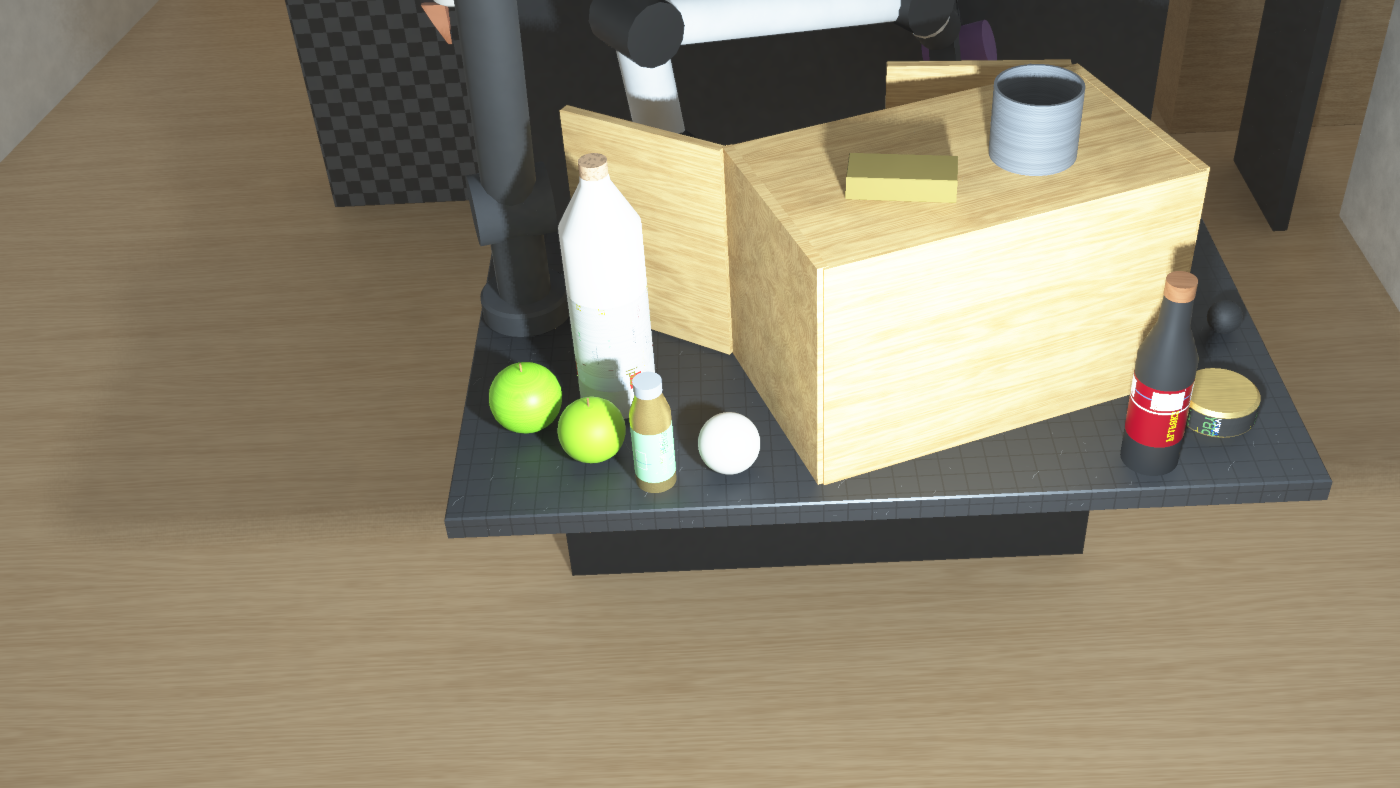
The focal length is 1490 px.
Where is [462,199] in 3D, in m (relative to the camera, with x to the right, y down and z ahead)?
(-0.611, -0.501, 3.839)

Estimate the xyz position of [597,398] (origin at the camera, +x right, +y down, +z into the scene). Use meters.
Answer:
(-0.111, 0.005, 1.619)

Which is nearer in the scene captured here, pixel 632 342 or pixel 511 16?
pixel 511 16

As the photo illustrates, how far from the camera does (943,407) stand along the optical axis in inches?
62.27

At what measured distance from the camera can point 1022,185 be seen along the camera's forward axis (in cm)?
150.8

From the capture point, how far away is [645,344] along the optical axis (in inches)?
64.93

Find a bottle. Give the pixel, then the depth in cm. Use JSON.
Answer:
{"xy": [1162, 383], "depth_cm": 149.5}

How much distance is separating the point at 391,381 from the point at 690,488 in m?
1.817

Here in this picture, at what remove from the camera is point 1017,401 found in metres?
1.617

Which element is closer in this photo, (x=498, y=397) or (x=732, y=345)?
(x=498, y=397)

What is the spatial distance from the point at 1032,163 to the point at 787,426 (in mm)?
383

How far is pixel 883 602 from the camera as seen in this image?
8.865ft

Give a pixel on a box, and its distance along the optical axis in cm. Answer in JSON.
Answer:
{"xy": [902, 177], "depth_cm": 148.3}

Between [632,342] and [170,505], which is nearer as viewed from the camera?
[632,342]

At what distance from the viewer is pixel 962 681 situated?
2553 mm

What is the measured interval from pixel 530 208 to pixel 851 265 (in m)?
0.464

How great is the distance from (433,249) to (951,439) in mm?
2298

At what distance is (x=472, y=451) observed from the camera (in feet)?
5.446

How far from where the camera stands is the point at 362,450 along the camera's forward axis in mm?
3104
